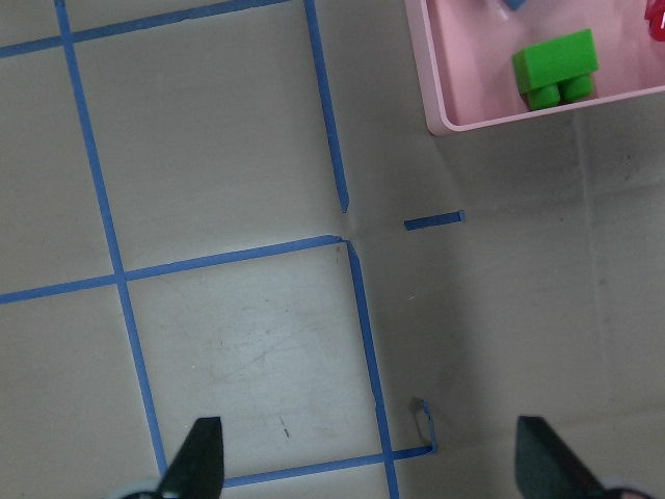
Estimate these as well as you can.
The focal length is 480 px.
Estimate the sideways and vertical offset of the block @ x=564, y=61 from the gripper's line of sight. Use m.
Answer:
0.193 m to the right, 0.197 m up
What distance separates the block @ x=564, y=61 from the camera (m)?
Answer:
0.436 m
